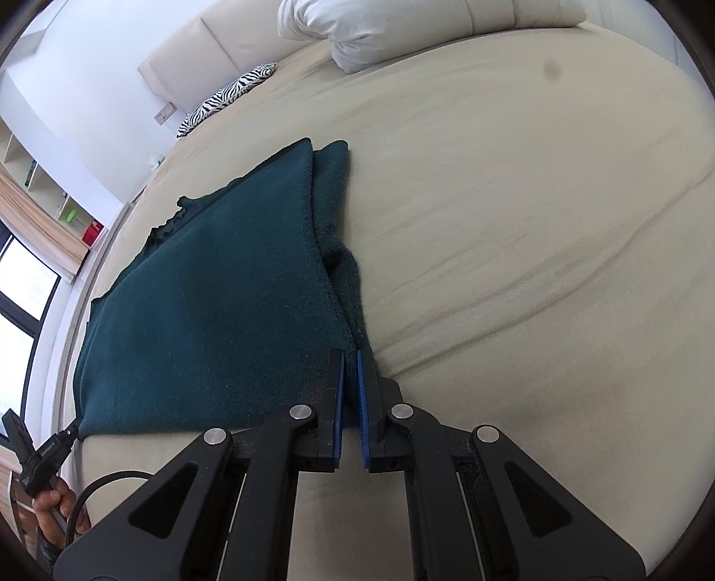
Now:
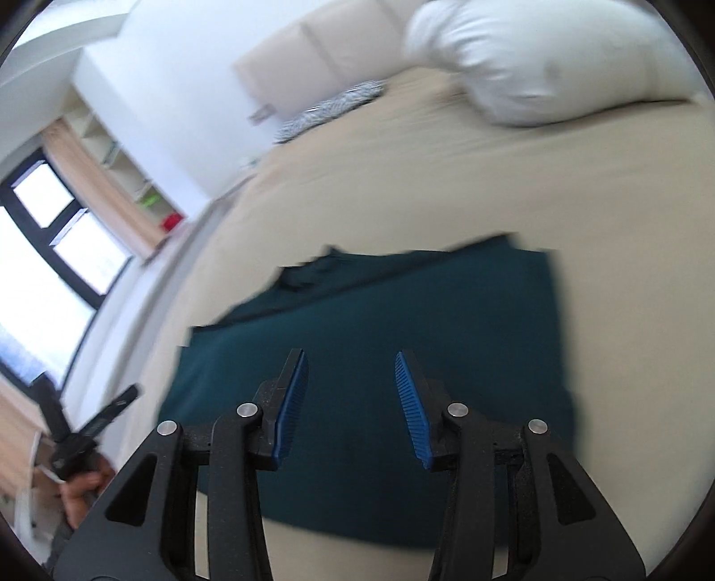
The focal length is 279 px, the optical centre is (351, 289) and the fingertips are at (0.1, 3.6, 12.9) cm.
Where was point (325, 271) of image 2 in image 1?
[178, 219]
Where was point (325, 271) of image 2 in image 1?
[178, 218]
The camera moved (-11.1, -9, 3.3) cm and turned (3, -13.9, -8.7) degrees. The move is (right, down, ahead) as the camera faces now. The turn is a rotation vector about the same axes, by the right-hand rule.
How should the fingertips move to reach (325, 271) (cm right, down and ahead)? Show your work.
Same point in image 1: (178, 219)
Lens distortion: too large to triangulate
Estimated depth ≈ 36.8 cm
Right of the camera = (x - centre x) · depth / focal length = (325 - 351) · 36.8 / 279 = -3.4 cm
Down from the camera = (y - centre y) · depth / focal length = (271 - 289) · 36.8 / 279 = -2.4 cm
Offset = (right, down, depth) - fingertips = (-3.4, -2.4, 36.8) - (0.1, 3.6, 12.9) = (-3.5, -6.0, 23.9) cm
Between the fingers? no
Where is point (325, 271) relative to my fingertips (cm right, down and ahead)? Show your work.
Same point in image 1: (178, 218)
Lens distortion: too large to triangulate
Estimated depth ≈ 36.8 cm
Right of the camera = (x - centre x) · depth / focal length = (325 - 351) · 36.8 / 279 = -3.4 cm
Down from the camera = (y - centre y) · depth / focal length = (271 - 289) · 36.8 / 279 = -2.4 cm
Offset = (right, down, depth) - fingertips = (-3.4, -2.4, 36.8) - (0.1, 3.6, 12.9) = (-3.5, -6.0, 23.9) cm
Between the fingers? no
